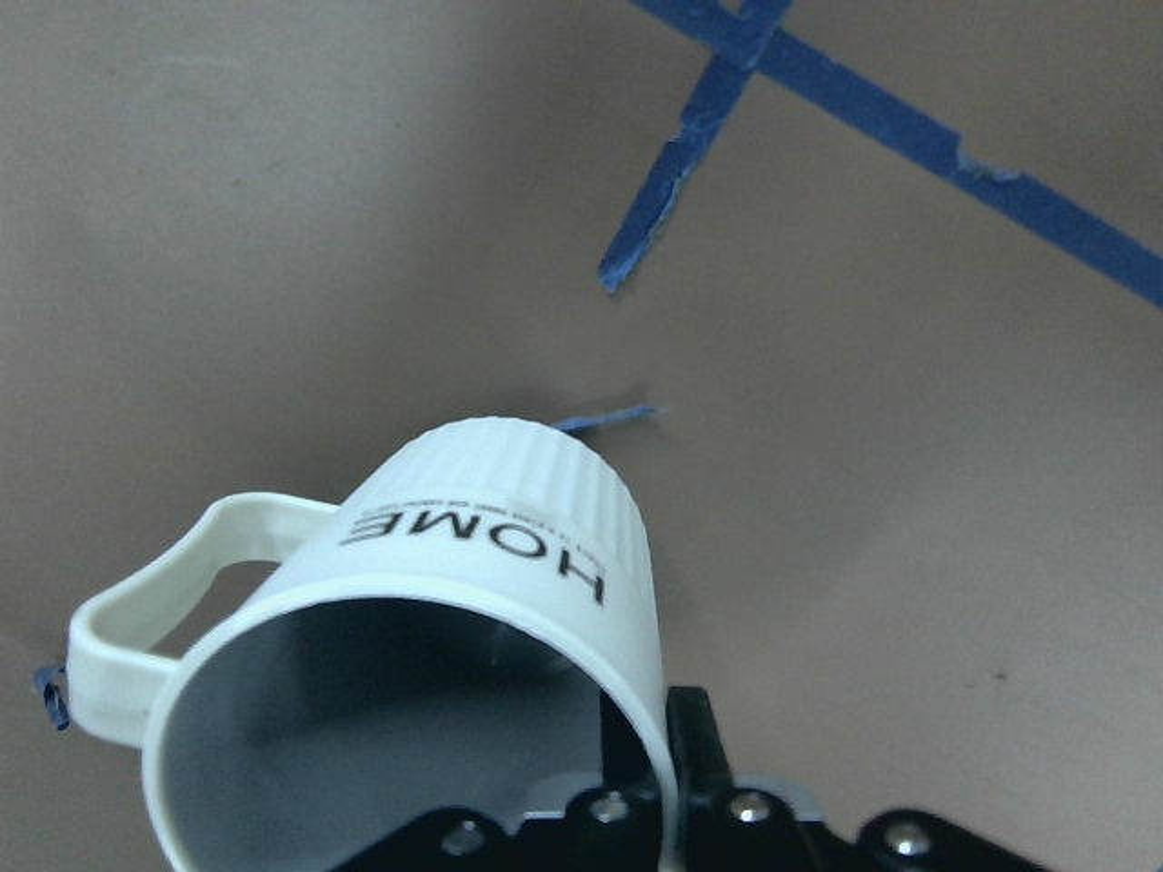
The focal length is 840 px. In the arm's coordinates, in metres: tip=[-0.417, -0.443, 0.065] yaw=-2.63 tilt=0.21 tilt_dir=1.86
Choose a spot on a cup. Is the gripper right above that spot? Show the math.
Cup: at (426, 658)
Where the gripper would land: (645, 560)
Gap right in the image ≈ -0.056 m
Gap up in the image ≈ -0.013 m
Image right, in the arm's axes = (cos(yaw), sin(yaw)) = (cos(-2.63), sin(-2.63)) = (-0.872, -0.490)
Image up, in the arm's axes = (-sin(yaw), cos(yaw)) = (0.490, -0.872)
Move = gap right * image right + gap up * image up = -0.056 * (-0.872, -0.490) + (-0.013) * (0.490, -0.872) = (0.042, 0.039) m
New position = tip + move = (-0.417, -0.443) + (0.042, 0.039) = (-0.375, -0.404) m
Length of the move = sqrt(0.042^2 + 0.039^2) = 0.057 m
Lined up (within 0.02 m)? 0.057 >= 0.02, so no
